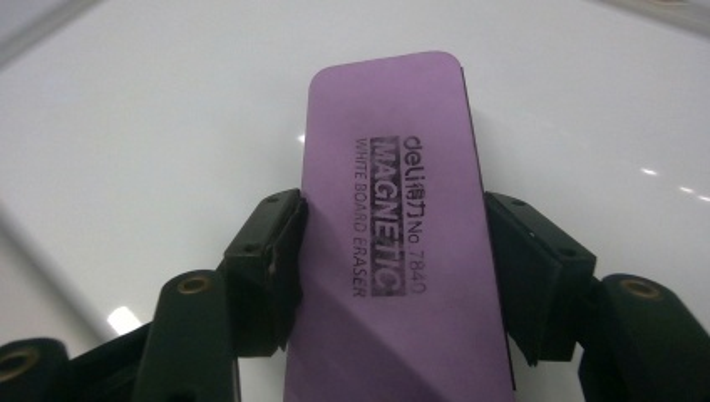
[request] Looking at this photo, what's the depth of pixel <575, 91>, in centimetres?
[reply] That's 14.9 cm.
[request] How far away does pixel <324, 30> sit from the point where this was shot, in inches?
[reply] It's roughly 7.0 in from the lens.
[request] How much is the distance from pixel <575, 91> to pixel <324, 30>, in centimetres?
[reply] Estimated: 11.6 cm.
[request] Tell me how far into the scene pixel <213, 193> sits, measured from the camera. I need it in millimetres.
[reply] Around 143 mm.
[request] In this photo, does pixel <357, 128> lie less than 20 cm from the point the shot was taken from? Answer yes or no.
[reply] Yes
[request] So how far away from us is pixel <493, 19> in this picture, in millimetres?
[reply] It's roughly 170 mm from the lens.
